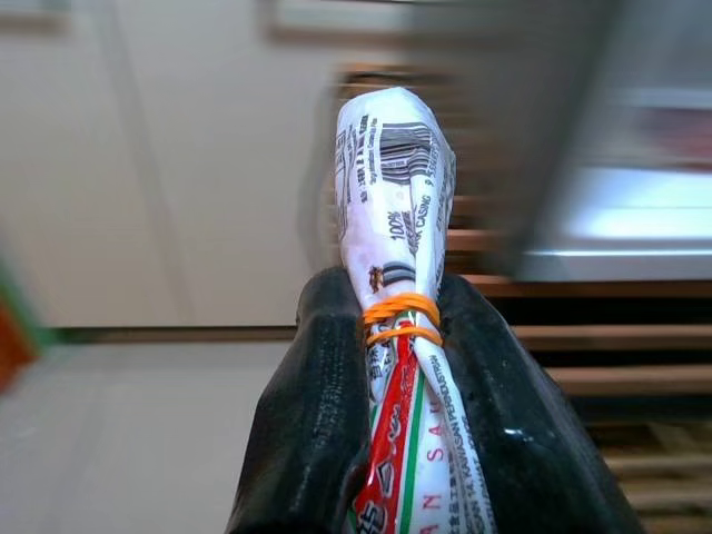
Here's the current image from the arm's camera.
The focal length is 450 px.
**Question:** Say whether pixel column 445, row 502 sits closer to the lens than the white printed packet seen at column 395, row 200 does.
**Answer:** Yep

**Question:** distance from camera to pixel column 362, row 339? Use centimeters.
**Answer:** 6.9 centimeters

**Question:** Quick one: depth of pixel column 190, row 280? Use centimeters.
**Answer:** 81.6 centimeters

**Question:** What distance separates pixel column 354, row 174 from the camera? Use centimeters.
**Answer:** 9.8 centimeters

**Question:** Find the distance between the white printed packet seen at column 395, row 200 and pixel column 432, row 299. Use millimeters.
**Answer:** 23 millimeters

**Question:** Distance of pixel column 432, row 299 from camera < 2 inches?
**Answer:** Nope

